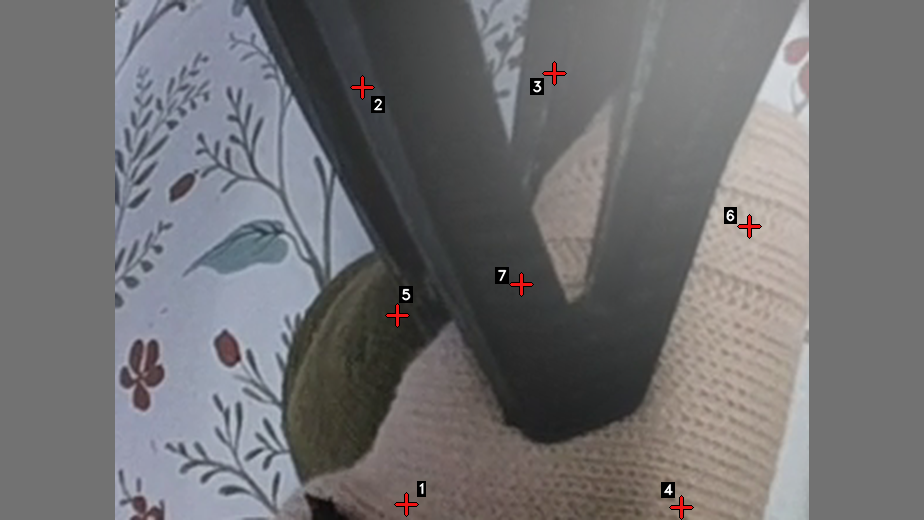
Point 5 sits 0.129 metres from the camera.
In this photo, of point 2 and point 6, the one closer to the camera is point 2.
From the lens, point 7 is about 0.082 metres away.
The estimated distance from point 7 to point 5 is 0.050 metres.
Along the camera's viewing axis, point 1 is 0.095 metres out.
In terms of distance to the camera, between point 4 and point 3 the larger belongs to point 3.
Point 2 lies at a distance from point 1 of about 0.051 metres.
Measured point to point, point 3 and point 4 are 0.062 metres apart.
